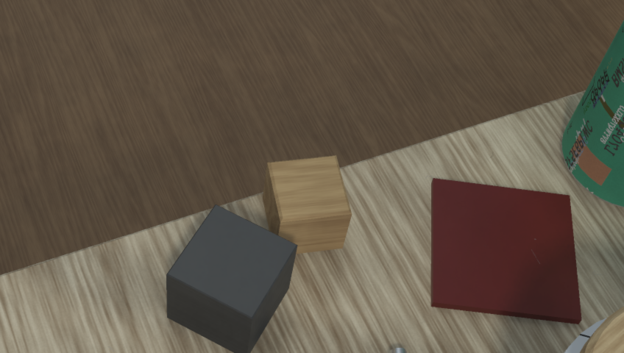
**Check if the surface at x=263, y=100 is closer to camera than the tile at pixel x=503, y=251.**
No

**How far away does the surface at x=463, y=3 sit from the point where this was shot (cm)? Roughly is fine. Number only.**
182

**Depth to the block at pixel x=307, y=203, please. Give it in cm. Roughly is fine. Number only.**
44

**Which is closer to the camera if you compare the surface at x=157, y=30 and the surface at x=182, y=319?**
surface at x=182, y=319

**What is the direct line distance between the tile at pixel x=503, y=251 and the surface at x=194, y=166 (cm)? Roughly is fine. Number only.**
110

